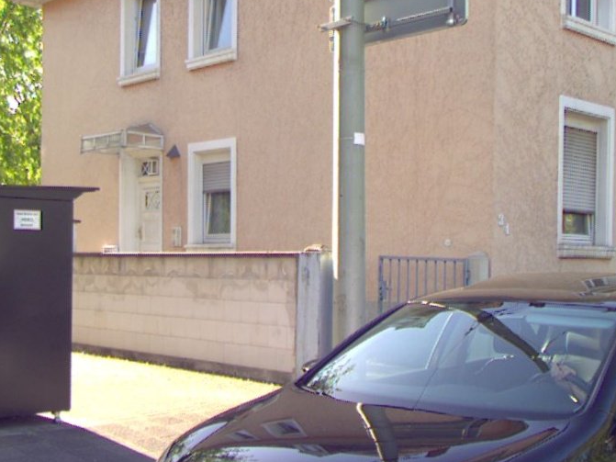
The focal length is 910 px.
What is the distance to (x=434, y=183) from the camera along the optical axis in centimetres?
1321

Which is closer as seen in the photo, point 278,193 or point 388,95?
point 388,95

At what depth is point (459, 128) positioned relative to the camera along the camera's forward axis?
42.5 ft

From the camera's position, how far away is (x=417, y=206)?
13.4 m

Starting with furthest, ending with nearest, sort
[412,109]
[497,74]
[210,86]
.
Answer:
[210,86], [412,109], [497,74]

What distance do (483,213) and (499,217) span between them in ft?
0.72

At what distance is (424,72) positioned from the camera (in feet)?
43.9

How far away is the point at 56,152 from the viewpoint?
65.9ft

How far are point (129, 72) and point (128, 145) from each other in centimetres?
141

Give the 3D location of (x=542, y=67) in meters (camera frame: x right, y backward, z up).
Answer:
(3.22, -13.41, 2.19)

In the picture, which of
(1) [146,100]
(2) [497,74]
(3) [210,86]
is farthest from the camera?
(1) [146,100]

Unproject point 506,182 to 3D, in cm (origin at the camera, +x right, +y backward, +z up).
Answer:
(262, -1274, 62)

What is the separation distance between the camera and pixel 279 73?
15.3 metres

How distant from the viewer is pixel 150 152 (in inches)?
712

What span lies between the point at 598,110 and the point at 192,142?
686 centimetres

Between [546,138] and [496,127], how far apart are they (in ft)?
4.08

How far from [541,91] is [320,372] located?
32.5ft

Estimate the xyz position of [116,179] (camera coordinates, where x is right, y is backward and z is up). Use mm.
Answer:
(-3966, -18485, 1015)

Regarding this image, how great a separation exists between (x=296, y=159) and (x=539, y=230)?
13.0 feet

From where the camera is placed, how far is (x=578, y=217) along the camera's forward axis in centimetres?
1495

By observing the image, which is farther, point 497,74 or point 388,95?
point 388,95

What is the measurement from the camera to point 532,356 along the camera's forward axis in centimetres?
510

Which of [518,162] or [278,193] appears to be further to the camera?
[278,193]
